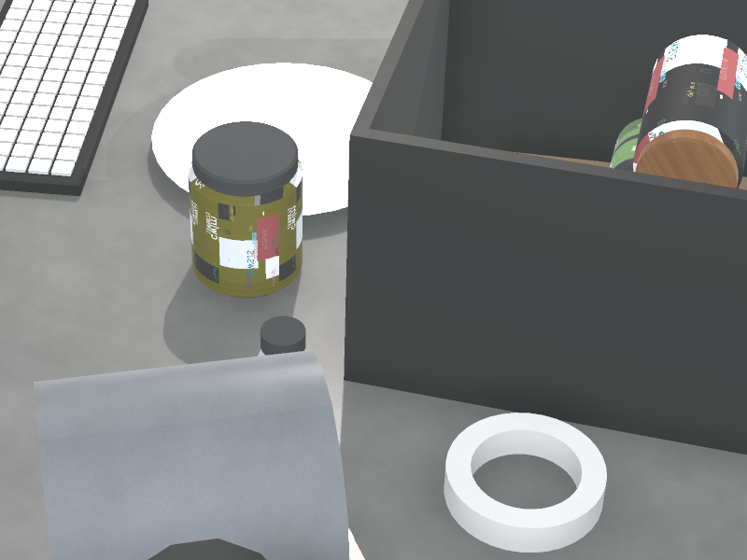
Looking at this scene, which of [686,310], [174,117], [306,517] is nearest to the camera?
[306,517]

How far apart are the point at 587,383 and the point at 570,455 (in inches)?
2.22

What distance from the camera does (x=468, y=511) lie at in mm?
1244

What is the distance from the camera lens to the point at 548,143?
154.8 centimetres

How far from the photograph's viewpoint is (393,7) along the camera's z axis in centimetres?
177.3

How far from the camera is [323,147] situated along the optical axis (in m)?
1.587

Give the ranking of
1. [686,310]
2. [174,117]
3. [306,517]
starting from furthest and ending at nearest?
[174,117] → [686,310] → [306,517]

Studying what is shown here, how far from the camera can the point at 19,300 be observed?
1.428 m

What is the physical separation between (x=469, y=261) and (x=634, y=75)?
30.0 centimetres

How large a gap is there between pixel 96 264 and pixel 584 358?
40.5 centimetres

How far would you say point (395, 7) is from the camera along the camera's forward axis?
177.4 cm

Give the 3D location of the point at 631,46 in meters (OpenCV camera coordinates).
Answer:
(0.204, -0.185, 1.471)

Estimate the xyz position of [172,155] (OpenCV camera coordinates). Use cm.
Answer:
(-16.8, -10.4, 155.4)

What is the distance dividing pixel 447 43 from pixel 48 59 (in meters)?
0.380

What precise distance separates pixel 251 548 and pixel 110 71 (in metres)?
1.025

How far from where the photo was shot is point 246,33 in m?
1.731

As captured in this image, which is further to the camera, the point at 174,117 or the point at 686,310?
the point at 174,117

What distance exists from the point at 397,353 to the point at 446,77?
11.59 inches

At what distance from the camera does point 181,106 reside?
5.276 feet

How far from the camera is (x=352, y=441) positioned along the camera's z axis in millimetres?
1319

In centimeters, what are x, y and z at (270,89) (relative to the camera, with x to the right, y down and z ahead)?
(-9.1, -16.8, 164.2)

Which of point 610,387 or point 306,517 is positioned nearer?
point 306,517

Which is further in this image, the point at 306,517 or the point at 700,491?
the point at 700,491
